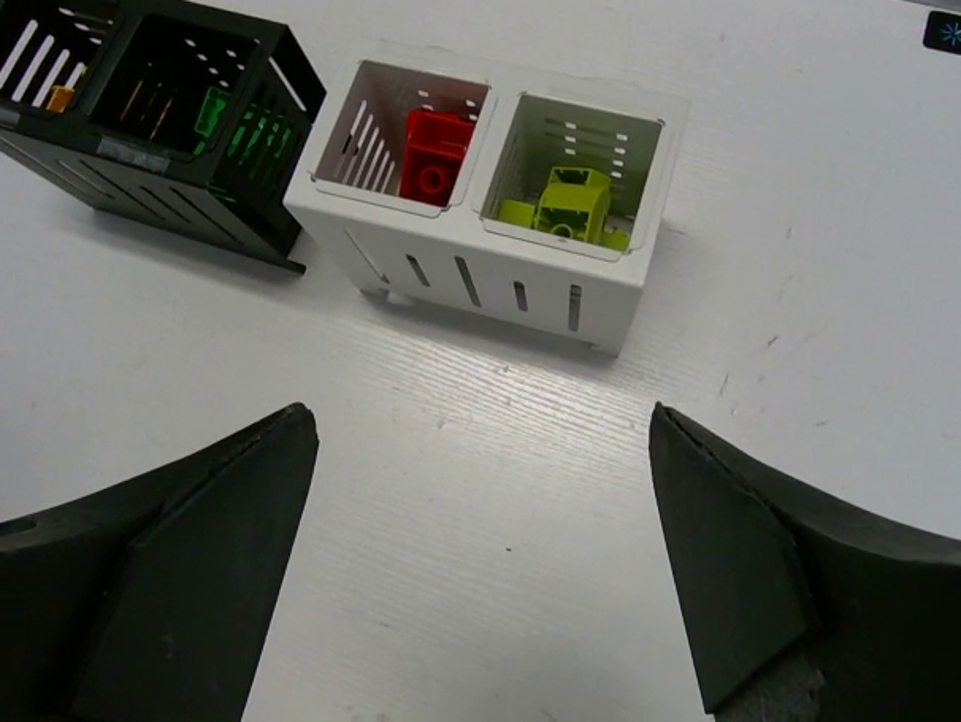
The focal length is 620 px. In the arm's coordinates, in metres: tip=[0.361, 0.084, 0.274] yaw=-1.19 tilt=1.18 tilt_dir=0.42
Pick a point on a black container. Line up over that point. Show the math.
Black container: at (167, 110)
Where the gripper would land: (534, 494)
Gap right in the image: about -0.230 m
Gap up in the image: about 0.233 m
Image right, in the arm's axes = (cos(yaw), sin(yaw)) = (cos(-1.19), sin(-1.19)) = (0.372, -0.928)
Image up, in the arm's axes = (-sin(yaw), cos(yaw)) = (0.928, 0.372)
Move = gap right * image right + gap up * image up = -0.230 * (0.372, -0.928) + 0.233 * (0.928, 0.372) = (0.131, 0.300) m
Target = tip + move = (0.361, 0.084) + (0.131, 0.300) = (0.492, 0.384) m
Length of the move = sqrt(0.131^2 + 0.300^2) = 0.327 m
Lined up already (within 0.02 m)? 0.327 >= 0.02, so no
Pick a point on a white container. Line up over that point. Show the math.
White container: at (541, 119)
Where the gripper would land: (534, 494)
Gap right in the image: about 0.011 m
Gap up in the image: about 0.191 m
Image right, in the arm's axes = (cos(yaw), sin(yaw)) = (cos(-1.19), sin(-1.19)) = (0.372, -0.928)
Image up, in the arm's axes = (-sin(yaw), cos(yaw)) = (0.928, 0.372)
Move = gap right * image right + gap up * image up = 0.011 * (0.372, -0.928) + 0.191 * (0.928, 0.372) = (0.181, 0.061) m
Target = tip + move = (0.361, 0.084) + (0.181, 0.061) = (0.542, 0.145) m
Length of the move = sqrt(0.181^2 + 0.061^2) = 0.191 m
Lined up already (within 0.02 m)? 0.191 >= 0.02, so no
